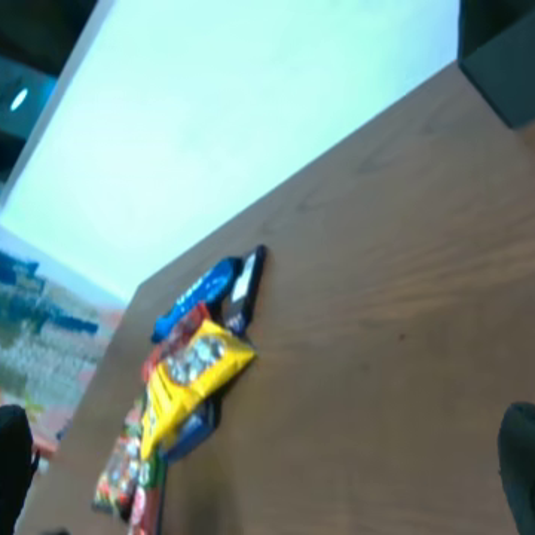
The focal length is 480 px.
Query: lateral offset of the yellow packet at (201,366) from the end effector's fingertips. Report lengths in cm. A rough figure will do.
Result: 6 cm left
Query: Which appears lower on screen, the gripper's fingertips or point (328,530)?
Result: point (328,530)
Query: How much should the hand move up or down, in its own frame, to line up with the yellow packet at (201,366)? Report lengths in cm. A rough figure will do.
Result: 25 cm down
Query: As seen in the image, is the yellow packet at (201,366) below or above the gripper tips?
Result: above
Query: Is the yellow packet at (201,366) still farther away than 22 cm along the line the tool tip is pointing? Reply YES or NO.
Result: YES
